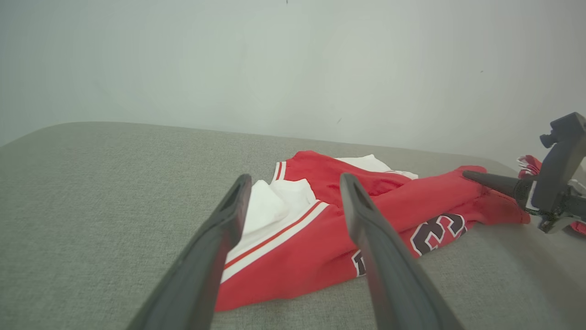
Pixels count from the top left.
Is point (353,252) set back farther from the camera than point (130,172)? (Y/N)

N.

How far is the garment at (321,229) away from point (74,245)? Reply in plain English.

About 22.3 cm, straight-line.

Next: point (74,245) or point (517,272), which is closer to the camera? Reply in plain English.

Point (74,245), I think.

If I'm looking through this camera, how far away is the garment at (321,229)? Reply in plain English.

Around 22.5 cm.

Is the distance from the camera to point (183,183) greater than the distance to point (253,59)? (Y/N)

N.

